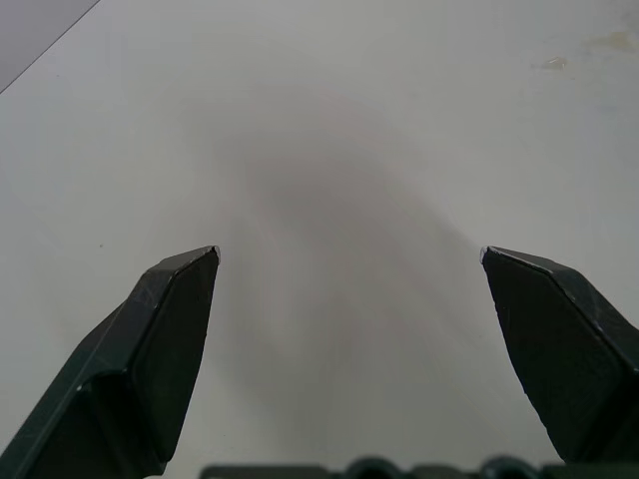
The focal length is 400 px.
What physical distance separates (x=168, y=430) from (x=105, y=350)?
0.063 feet

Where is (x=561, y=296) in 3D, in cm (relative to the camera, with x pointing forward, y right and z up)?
(7.0, 4.3, -1.0)

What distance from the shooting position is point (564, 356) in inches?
2.72

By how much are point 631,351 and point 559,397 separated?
0.017 meters

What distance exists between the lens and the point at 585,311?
6.6cm

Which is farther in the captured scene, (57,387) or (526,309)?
(526,309)

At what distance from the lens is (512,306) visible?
8.7 centimetres

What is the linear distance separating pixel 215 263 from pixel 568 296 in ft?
0.249

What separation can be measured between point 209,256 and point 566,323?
0.244ft

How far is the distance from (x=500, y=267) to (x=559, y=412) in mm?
32

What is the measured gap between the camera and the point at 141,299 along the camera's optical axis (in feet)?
0.223

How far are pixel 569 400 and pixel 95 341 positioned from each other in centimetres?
8.0

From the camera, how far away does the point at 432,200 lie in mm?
141

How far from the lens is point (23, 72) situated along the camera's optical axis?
228 mm

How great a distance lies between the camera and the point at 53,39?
0.228m

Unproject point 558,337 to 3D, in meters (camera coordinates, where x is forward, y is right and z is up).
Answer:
(0.071, 0.043, -0.018)

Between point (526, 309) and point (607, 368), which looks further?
point (526, 309)

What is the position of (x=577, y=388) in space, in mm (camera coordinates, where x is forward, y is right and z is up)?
(66, 44, -25)

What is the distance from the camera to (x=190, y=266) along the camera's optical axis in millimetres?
81

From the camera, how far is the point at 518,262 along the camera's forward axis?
8.4 cm
